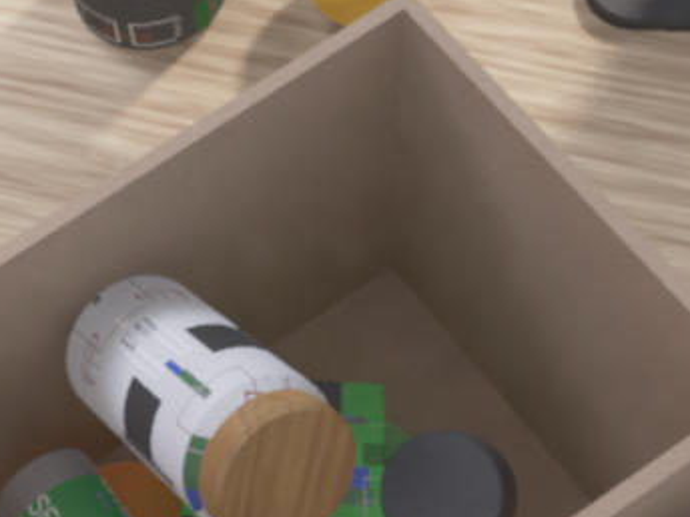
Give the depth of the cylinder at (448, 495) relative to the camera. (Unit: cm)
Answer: 61.3 centimetres
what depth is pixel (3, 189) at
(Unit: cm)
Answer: 80.1 centimetres
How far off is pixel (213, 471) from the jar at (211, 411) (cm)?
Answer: 2.2 centimetres
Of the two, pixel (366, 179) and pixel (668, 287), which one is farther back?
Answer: Pixel (366, 179)
